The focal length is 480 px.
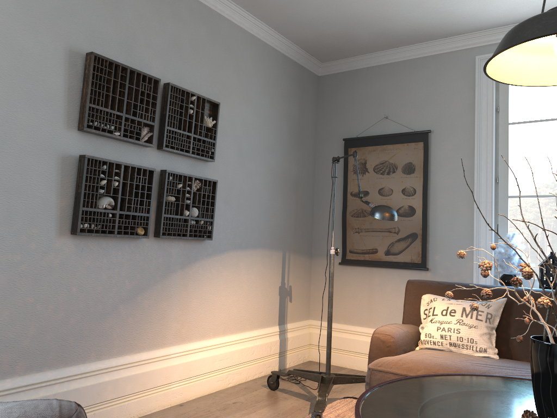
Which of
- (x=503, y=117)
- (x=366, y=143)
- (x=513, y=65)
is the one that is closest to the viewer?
(x=513, y=65)

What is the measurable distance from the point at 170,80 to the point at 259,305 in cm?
183

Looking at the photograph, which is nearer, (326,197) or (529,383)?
(529,383)

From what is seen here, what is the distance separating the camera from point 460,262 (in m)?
3.73

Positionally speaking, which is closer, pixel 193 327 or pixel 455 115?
pixel 193 327

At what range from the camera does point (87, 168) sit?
250cm

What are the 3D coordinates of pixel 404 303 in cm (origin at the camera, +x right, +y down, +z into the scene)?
(88, 68, 335)

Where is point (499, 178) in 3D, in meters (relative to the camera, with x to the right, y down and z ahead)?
(1.68, -0.21, 3.66)

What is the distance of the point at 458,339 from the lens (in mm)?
2856

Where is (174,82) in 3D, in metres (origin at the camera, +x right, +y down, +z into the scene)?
(-0.67, -0.79, 3.09)

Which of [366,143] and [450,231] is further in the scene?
[366,143]

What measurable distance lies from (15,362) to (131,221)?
0.90 meters

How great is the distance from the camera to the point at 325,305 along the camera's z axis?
436 centimetres

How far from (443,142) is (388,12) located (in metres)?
1.11

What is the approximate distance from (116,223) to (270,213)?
1.54 meters

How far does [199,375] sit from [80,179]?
153cm

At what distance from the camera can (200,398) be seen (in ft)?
10.4

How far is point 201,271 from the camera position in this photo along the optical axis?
3274 mm

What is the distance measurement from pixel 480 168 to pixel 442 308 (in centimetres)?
126

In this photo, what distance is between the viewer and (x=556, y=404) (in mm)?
1465

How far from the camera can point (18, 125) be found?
89.3 inches

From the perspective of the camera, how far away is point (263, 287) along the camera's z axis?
3.85 m

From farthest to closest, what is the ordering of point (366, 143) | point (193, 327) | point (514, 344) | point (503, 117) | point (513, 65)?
point (366, 143) > point (503, 117) > point (193, 327) > point (514, 344) > point (513, 65)
